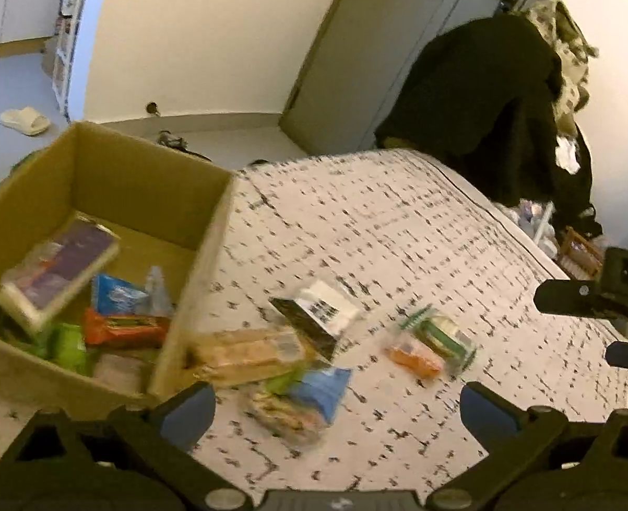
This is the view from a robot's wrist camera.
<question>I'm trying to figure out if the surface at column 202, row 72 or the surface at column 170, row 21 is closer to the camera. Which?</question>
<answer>surface at column 170, row 21</answer>
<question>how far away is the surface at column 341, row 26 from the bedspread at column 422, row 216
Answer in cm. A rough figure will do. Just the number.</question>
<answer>124</answer>
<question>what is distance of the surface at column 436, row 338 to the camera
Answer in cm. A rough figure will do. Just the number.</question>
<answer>36</answer>
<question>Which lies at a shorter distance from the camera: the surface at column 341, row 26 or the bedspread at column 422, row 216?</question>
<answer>bedspread at column 422, row 216</answer>
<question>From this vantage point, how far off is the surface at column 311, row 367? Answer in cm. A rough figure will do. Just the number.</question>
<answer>28</answer>
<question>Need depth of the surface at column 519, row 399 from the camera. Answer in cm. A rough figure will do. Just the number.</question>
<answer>34</answer>
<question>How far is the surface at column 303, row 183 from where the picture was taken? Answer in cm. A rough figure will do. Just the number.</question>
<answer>50</answer>
